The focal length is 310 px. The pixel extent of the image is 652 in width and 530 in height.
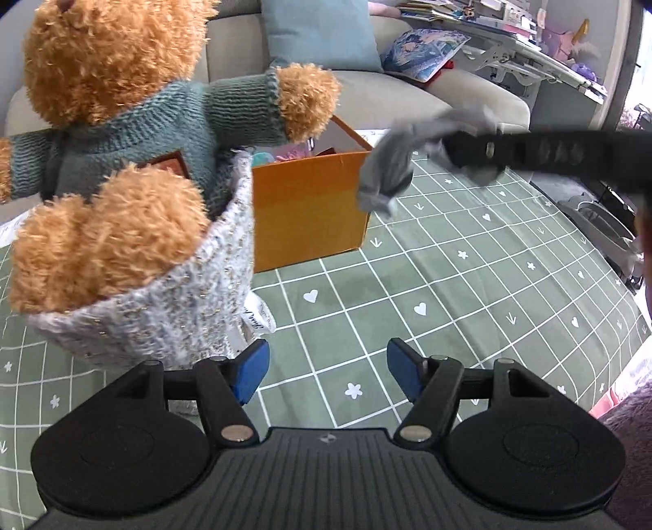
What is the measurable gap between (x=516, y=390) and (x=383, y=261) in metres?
0.249

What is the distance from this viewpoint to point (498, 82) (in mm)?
1383

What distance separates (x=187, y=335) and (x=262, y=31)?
1.213 meters

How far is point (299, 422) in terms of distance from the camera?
0.674 ft

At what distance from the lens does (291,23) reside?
0.810m

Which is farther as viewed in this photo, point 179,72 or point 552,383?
point 552,383

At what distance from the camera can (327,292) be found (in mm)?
288

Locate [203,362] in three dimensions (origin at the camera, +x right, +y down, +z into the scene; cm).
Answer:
(-4.1, 3.0, 9.2)

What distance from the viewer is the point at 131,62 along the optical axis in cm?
8.3

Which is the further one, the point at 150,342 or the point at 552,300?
the point at 552,300

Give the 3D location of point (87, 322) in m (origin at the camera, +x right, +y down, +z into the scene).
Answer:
(-0.078, 0.017, 0.075)

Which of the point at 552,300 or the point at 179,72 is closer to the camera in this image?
the point at 179,72

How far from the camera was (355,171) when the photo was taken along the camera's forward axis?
25.1cm

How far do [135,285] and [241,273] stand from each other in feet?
0.190

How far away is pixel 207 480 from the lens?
4.2 centimetres

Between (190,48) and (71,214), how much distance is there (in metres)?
0.093

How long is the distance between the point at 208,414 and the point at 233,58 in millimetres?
1215

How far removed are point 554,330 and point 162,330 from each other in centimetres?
35.8

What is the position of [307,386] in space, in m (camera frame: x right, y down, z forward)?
(-0.016, 0.090, 0.225)

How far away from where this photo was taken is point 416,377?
99mm

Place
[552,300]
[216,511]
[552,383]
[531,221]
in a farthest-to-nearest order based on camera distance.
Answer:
1. [531,221]
2. [552,300]
3. [552,383]
4. [216,511]

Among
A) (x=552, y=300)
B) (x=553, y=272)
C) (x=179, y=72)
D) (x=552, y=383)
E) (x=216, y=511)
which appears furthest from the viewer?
(x=553, y=272)

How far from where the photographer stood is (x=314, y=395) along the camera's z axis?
0.221 metres
